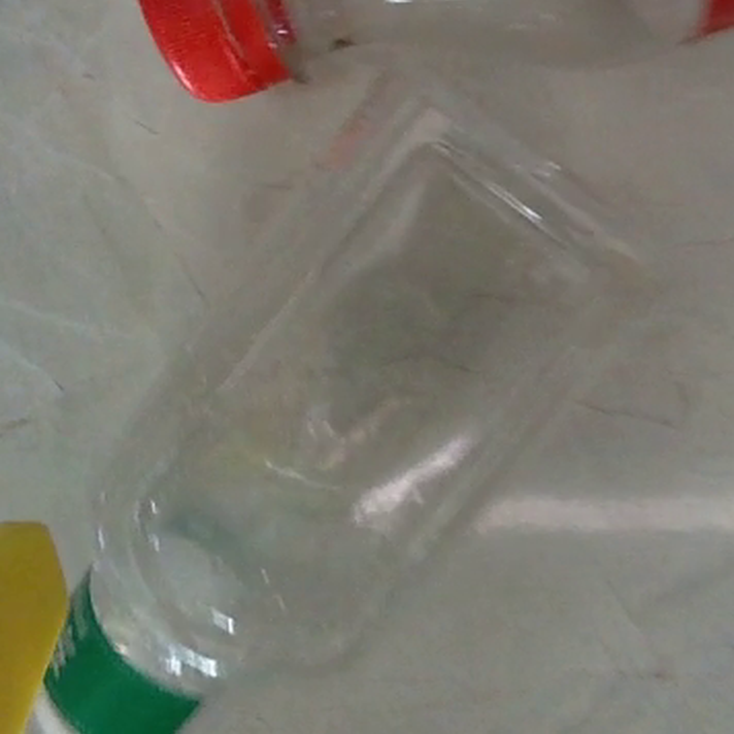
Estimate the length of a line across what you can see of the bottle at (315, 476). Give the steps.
Real span ≈ 7.3 cm
Edges: (172, 365), (421, 558)
Span in pixels = sqrt((421 - 172)^2 + (558 - 365)^2) = 315 px
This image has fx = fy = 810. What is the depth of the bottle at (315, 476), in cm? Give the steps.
Depth = focal length * real span / span in pixels = 810 * 7.3 / 315 = 18.8 cm
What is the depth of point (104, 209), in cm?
17.3
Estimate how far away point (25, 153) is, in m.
0.170
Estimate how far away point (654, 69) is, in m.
0.170
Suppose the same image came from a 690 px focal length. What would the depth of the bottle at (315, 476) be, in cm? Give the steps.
Depth = focal length * real span / span in pixels = 690 * 7.3 / 315 = 16.0 cm
